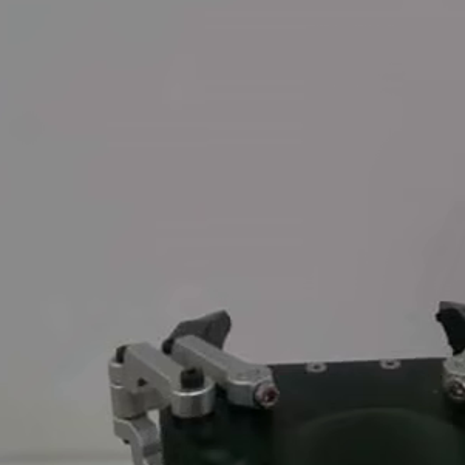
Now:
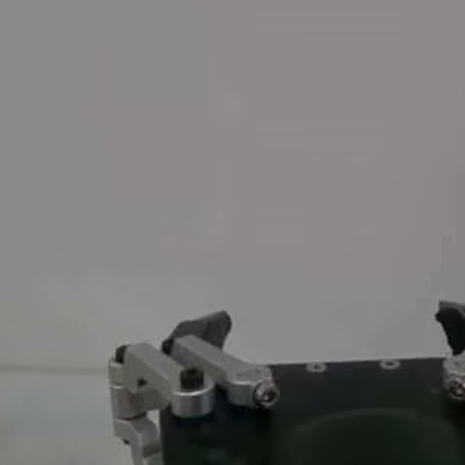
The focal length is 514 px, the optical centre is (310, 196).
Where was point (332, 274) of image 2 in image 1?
[309, 341]
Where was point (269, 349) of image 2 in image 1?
hidden
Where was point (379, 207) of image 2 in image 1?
[354, 271]
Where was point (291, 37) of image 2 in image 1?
[260, 103]
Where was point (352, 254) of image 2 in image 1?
[329, 320]
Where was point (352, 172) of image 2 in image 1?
[326, 236]
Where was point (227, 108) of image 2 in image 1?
[197, 175]
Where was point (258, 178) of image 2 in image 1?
[230, 245]
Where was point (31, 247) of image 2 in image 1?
out of view
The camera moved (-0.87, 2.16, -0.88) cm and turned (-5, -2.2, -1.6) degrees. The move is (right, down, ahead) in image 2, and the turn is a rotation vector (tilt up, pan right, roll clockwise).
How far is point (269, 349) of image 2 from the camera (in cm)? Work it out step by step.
Match in image 1: hidden, so can't triangulate
Depth by eye: about 59.0 cm
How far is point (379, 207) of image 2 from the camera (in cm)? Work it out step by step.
Match in image 1: (354, 271)
Lens distortion: small
Corrected for the turn = (354, 271) rotated by (5, 2.2, 1.6) degrees = (372, 227)
Disparity in y = 227 - 207 = 20 px
Pixels from centre = 227 - 196 = 31 px
Depth = (focal length * move down - pixels from centre * move ahead) / disparity = (514 * 2.16 - 31 * (-0.88)) / 20 = (1110.24 - (-27.28)) / 20 = 1137.52 / 20 = 56.9 cm
